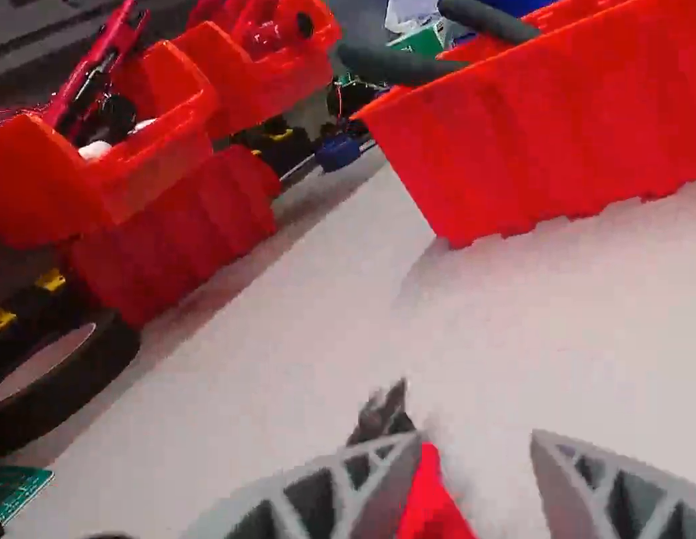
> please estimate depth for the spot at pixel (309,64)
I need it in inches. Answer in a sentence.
From the lens, the spot at pixel (309,64) is about 18.3 inches away.
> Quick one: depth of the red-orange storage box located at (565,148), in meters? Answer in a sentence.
The camera sees the red-orange storage box located at (565,148) at a depth of 0.238 meters.
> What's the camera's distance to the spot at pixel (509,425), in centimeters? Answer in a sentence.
In this image, the depth of the spot at pixel (509,425) is roughly 16.5 centimeters.
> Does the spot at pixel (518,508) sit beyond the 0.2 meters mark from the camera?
no
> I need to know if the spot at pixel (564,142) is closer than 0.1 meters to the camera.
no
